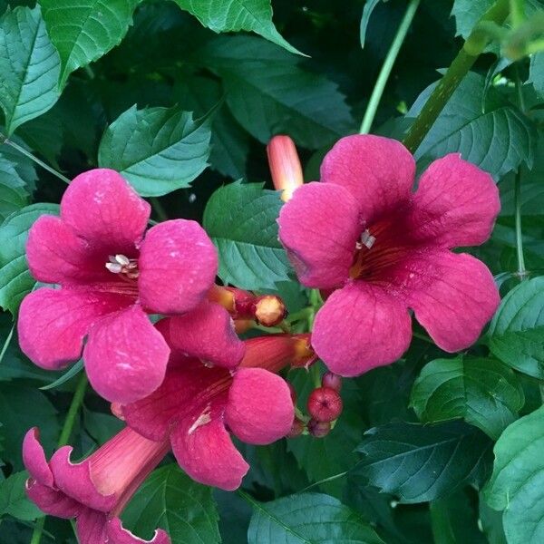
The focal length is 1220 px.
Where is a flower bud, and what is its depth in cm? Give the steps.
Location: (284, 166)
Endpoints: (278, 136), (289, 198)
Apparent size = sqrt((289 - 278)**2 + (198 - 136)**2) = 63 px
Physical size ~ 1.9 cm
Depth = focal length * physical size / apparent size = 1220 * 1.9 / 63 = 36.8 cm
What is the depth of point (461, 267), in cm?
31.1
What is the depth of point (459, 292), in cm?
30.8
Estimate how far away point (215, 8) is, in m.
0.34
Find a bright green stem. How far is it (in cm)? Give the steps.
Location: (64, 441)
Endpoints: (34, 542), (84, 374)
Apparent size = sqrt((84 - 34)**2 + (542 - 374)**2) = 175 px
Physical size ~ 5.7 cm
Depth = focal length * physical size / apparent size = 1220 * 5.7 / 175 = 39.7 cm
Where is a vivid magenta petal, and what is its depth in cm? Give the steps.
Location: (61, 323)
Endpoints: (21, 346), (123, 296)
Apparent size = sqrt((123 - 21)**2 + (346 - 296)**2) = 114 px
Physical size ~ 2.9 cm
Depth = focal length * physical size / apparent size = 1220 * 2.9 / 114 = 31.0 cm
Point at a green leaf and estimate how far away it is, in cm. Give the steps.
Location: (278, 92)
Endpoints: (206, 49), (344, 134)
Apparent size = sqrt((344 - 206)**2 + (134 - 49)**2) = 162 px
Physical size ~ 5.7 cm
Depth = focal length * physical size / apparent size = 1220 * 5.7 / 162 = 42.9 cm
